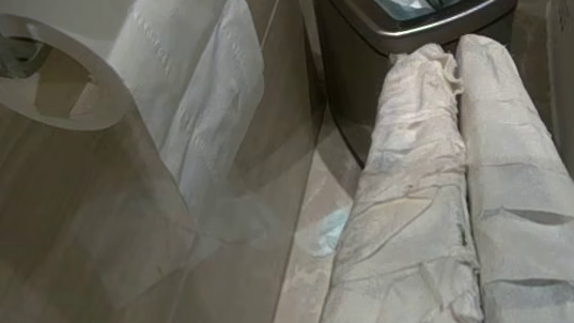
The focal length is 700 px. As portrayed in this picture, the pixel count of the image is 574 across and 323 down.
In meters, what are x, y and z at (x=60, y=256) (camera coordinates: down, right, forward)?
(0.050, -0.119, 0.399)

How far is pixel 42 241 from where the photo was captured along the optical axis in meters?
0.380

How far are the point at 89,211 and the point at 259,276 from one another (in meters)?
0.378

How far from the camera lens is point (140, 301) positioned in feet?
1.639

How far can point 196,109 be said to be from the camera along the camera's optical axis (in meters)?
0.314

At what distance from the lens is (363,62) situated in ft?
2.425

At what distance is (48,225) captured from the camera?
0.384 m

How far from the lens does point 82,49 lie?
0.810 ft

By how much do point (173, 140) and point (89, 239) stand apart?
0.151 metres

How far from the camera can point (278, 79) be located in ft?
2.570

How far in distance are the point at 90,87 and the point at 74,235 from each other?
15.7 centimetres

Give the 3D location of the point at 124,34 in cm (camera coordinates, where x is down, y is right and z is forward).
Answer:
(-4.6, -5.7, 25.5)

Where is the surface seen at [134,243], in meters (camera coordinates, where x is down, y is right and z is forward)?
(0.053, -0.098, 0.481)

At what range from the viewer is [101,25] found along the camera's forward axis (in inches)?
9.86

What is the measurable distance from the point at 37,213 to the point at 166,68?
13.4 cm

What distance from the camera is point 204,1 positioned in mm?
303
